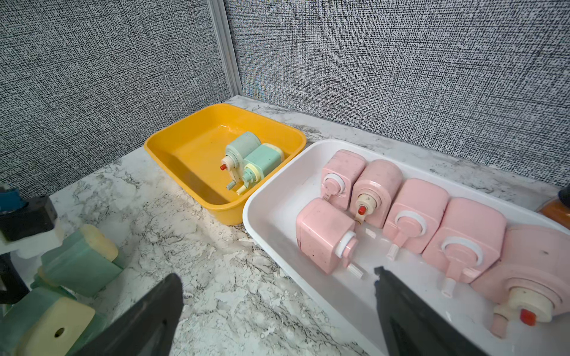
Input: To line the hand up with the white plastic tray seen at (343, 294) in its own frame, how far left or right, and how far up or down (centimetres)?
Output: Right: 8.7 centimetres, down: 16.9 centimetres
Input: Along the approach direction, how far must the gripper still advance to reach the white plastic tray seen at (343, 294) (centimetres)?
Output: 11.0 centimetres
